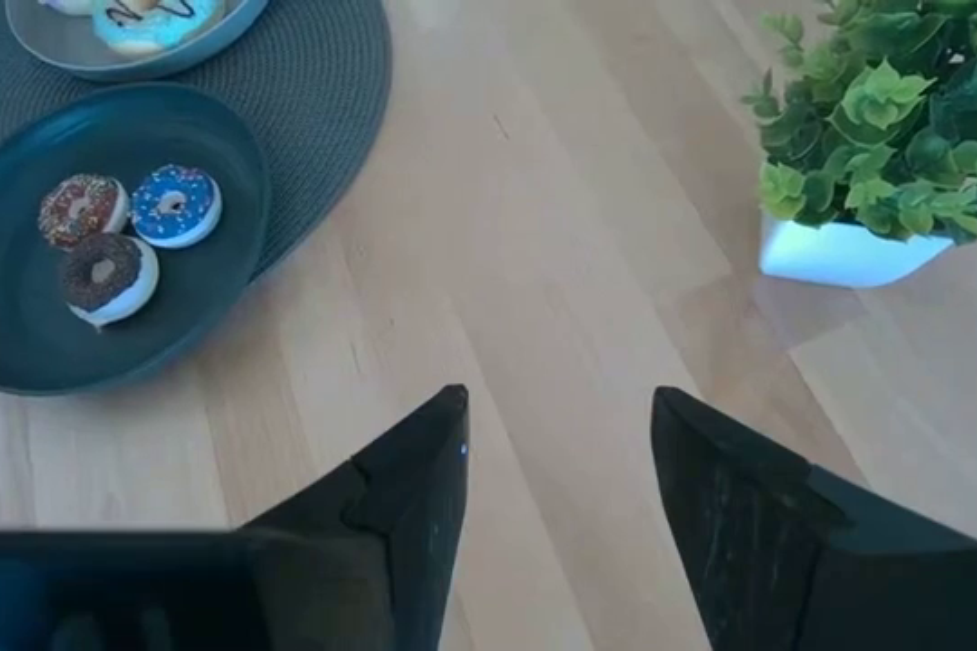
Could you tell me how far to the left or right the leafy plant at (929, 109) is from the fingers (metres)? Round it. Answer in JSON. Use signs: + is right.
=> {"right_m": 0.12}
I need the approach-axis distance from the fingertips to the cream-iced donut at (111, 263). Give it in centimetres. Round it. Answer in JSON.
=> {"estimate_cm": 20}
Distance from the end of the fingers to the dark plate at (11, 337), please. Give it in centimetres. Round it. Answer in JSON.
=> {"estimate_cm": 34}
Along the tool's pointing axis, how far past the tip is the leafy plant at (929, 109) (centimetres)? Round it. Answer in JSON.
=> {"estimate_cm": 10}
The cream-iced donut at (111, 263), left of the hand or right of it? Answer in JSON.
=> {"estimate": "left"}
